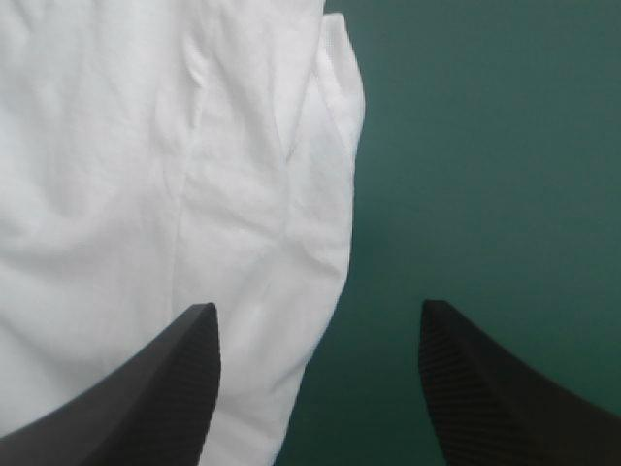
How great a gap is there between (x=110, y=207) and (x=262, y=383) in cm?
9.1

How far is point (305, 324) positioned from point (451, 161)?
9.4cm

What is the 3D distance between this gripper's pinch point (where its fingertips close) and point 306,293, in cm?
6.7

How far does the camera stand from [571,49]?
0.209 meters

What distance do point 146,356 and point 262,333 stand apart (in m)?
0.098

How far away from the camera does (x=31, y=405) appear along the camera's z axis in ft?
0.653

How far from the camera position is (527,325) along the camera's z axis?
0.707ft

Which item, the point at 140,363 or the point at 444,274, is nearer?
the point at 140,363

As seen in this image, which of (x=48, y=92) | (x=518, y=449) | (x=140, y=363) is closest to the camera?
(x=518, y=449)

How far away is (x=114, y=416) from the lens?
0.237 feet

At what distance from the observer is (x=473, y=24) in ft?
0.675

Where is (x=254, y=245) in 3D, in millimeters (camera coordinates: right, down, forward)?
(-22, 14, 194)

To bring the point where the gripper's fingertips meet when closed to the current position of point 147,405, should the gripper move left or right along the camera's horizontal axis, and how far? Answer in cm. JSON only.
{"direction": "left", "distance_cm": 2.7}

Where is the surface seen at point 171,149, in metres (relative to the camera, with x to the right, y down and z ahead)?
(-0.055, -0.024, 0.192)

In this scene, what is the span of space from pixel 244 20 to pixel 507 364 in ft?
0.504

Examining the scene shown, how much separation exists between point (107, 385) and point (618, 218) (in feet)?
0.714

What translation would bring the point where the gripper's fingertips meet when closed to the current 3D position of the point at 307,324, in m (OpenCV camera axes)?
(-0.002, 0.012, 0.062)

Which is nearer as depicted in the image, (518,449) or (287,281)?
(518,449)

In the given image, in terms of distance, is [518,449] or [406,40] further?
[406,40]

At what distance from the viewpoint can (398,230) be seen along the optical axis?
0.209 metres

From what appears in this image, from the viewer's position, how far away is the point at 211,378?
0.372ft

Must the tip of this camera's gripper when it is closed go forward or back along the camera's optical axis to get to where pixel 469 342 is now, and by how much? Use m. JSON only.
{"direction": "back", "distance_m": 0.027}

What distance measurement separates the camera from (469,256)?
21.2 centimetres

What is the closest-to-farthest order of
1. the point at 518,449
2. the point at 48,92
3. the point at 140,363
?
the point at 518,449 < the point at 140,363 < the point at 48,92

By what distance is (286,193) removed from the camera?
19.1 centimetres

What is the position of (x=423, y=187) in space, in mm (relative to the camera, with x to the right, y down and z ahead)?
(50, -10, 208)

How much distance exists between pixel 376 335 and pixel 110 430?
0.157 metres
